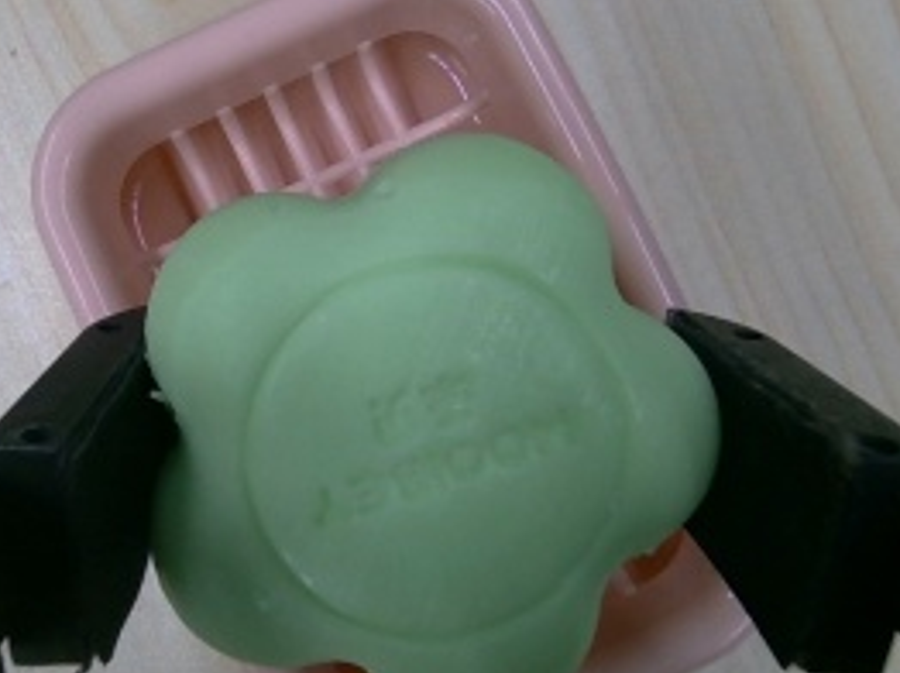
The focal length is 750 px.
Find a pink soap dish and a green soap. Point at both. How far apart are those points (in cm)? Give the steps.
Pink soap dish: at (396, 53), depth ≈ 11.7 cm
Green soap: at (448, 413), depth ≈ 6.9 cm
Offset across the image ≈ 4.9 cm
Depth offset = 11.7 − 6.9 = 4.8 cm
Total distance = √(offset across the image² + depth offset²) = √(4.9² + 4.8²) = 6.9 cm
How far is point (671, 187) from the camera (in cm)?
14.4
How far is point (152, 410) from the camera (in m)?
0.080
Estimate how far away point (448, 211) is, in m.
0.072
